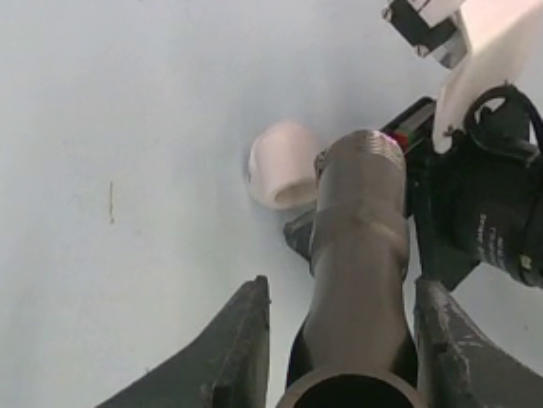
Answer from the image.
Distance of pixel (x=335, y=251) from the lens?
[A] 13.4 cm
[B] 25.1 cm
A
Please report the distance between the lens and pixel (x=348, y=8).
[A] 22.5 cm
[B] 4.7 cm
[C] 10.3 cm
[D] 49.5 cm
D
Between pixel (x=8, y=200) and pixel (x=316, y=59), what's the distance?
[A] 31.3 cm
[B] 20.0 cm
B
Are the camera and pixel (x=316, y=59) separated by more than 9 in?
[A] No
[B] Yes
B
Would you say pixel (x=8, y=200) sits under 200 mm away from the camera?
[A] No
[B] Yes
A
